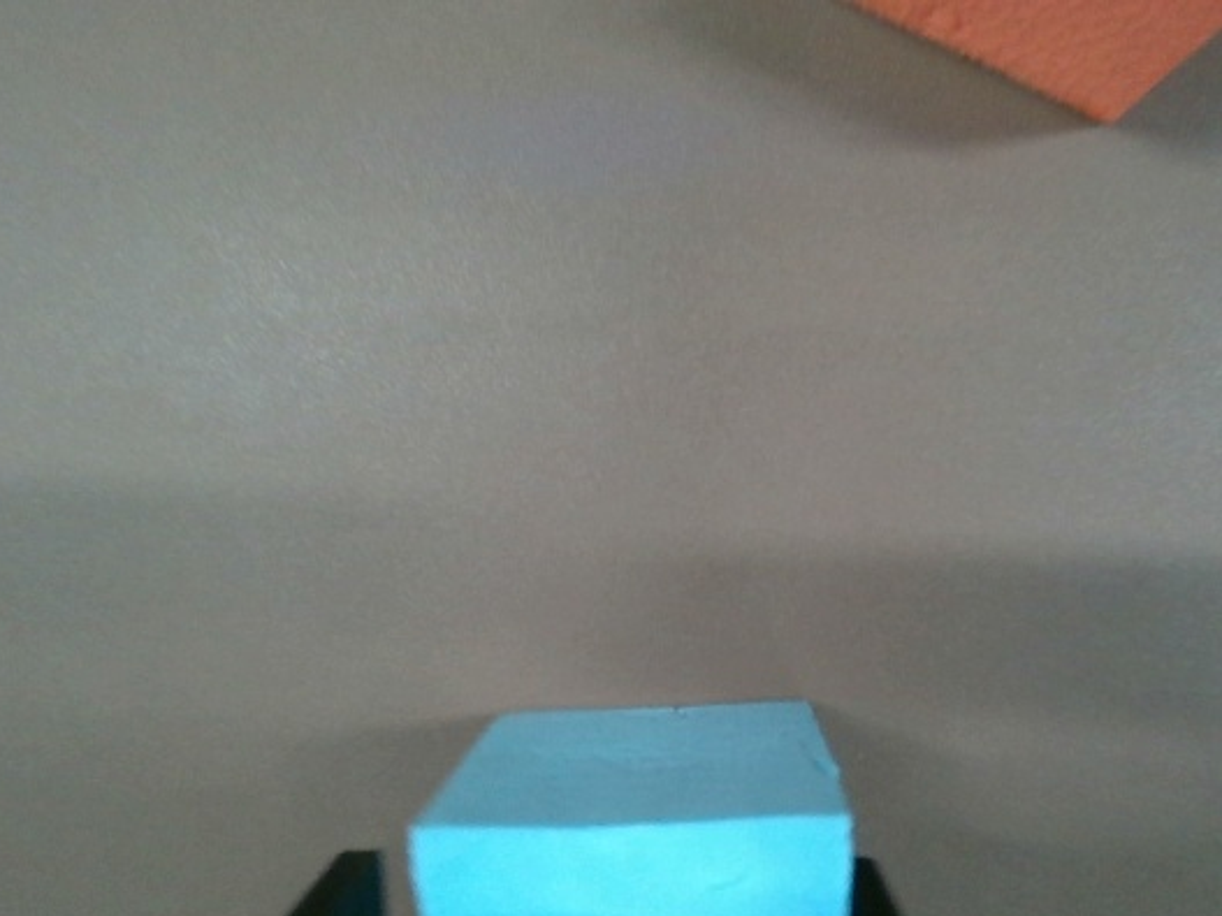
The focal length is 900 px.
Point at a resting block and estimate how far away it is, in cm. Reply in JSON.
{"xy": [634, 875], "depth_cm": 12.7}
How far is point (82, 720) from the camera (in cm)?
19.1
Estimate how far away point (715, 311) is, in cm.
17.6
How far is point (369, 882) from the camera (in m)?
0.147
